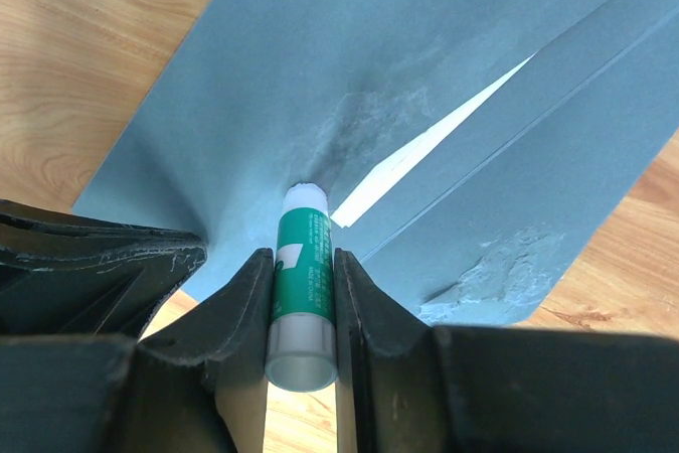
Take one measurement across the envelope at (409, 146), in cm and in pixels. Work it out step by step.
Physical size ≈ 20.2 cm
Edge pixels: (114, 146), (660, 146)
Size in the image = 660 − 114 = 546 px
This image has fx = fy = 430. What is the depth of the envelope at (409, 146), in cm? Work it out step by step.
Depth = focal length × physical size / size in the image = 430 × 20.2 / 546 = 15.9 cm
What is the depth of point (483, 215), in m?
0.169
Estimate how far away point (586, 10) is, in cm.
13.2
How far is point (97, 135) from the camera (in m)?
0.175
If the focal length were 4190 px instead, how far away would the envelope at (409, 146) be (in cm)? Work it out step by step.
Depth = focal length × physical size / size in the image = 4190 × 20.2 / 546 = 155.0 cm
